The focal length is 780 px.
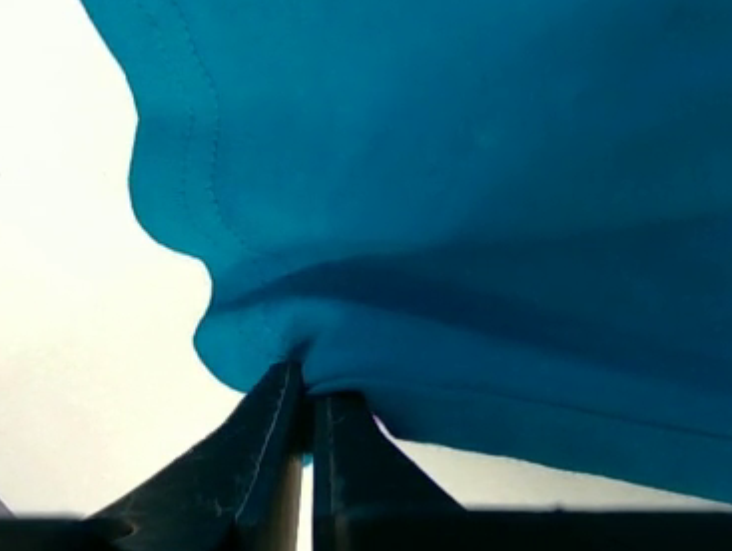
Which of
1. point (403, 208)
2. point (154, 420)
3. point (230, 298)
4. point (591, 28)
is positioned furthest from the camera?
point (154, 420)

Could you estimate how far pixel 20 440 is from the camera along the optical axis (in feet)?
0.881

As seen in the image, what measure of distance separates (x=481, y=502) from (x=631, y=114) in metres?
0.098

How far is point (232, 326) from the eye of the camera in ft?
0.572

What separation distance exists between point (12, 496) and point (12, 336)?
10.3 centimetres

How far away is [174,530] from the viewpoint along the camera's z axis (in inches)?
2.84

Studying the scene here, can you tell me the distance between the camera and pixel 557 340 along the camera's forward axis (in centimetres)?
14.1

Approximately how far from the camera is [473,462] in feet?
0.558

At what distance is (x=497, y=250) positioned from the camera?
13.5 cm

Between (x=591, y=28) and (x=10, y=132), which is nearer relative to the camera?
(x=591, y=28)

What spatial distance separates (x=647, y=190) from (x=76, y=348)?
0.163 meters

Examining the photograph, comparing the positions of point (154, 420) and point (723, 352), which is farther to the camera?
point (154, 420)

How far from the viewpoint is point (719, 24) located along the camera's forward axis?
0.341 feet

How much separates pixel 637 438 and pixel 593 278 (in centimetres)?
3.3

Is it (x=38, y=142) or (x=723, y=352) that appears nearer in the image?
(x=723, y=352)

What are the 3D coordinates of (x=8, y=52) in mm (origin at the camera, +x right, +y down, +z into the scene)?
(-77, -48, 165)

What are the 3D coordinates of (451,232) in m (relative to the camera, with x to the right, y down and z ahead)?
(0.015, -0.007, 0.137)

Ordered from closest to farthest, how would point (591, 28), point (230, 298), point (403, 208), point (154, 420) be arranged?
1. point (591, 28)
2. point (403, 208)
3. point (230, 298)
4. point (154, 420)

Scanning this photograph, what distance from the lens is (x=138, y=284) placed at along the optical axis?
18.9cm

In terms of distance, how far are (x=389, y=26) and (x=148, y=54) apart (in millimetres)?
50

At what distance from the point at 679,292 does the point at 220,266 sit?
91 mm

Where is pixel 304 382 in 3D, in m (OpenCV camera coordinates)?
(-0.011, 0.018, 0.132)

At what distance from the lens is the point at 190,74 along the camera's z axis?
14.3 cm
